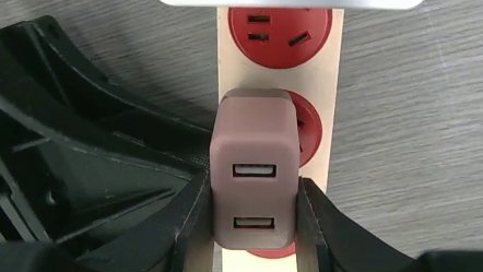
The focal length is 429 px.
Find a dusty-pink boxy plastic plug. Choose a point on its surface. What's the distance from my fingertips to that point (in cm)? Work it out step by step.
Where the fingertips would meet: at (255, 185), depth: about 14.9 cm
Dusty-pink boxy plastic plug: at (254, 162), depth: about 12.0 cm
Ahead = object depth - fingertip depth = 12.0 - 14.9 = -2.9 cm
Right of the fingertips: about 0.0 cm
Down from the fingertips: about -1.0 cm
Distance = sqrt(ahead^2 + right^2 + down^2) = sqrt((-2.9)^2 + 0.0^2 + (-1.0)^2) = 3.1 cm
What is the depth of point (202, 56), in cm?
21.9
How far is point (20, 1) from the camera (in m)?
0.226
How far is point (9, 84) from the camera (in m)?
0.145
